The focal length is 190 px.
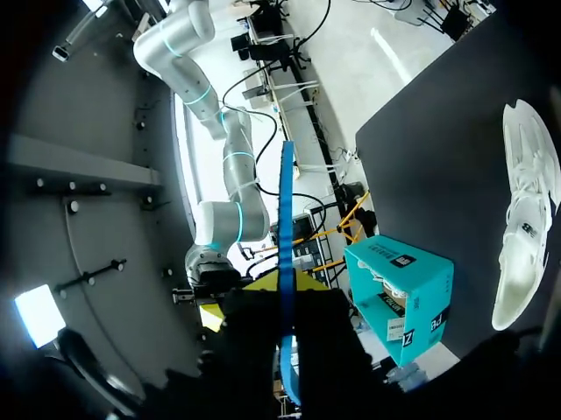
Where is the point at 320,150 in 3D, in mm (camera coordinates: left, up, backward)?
(-641, 987, -3185)

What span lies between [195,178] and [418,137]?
3.499 metres

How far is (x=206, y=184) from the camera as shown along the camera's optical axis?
3.189m

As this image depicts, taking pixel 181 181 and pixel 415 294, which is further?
pixel 181 181

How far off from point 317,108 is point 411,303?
10.871 ft

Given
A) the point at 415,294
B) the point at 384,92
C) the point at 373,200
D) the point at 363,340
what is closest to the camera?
the point at 415,294

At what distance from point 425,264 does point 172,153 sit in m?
3.717

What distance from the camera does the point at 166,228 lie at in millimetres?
2908

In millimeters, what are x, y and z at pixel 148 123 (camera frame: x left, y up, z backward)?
(2831, 1705, -2780)

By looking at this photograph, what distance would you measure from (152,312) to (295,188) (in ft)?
10.726

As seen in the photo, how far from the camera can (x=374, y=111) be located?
146.1 centimetres

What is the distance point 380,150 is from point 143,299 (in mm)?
3309

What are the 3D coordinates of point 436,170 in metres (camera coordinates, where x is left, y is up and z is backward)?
(-0.326, 0.077, -0.294)

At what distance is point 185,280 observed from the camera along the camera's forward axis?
2.946 metres

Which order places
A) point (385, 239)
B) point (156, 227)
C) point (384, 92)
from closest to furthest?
point (385, 239) < point (384, 92) < point (156, 227)

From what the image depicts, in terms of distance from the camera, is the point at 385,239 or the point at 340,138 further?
the point at 340,138

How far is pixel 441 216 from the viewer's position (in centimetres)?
30.6

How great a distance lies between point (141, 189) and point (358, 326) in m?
4.535

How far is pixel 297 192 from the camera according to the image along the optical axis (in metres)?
3.160

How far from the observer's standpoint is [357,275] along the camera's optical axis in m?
0.670

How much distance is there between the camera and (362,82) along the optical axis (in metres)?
1.428

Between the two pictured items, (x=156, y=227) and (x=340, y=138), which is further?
(x=156, y=227)

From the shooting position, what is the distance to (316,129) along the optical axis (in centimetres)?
315.9
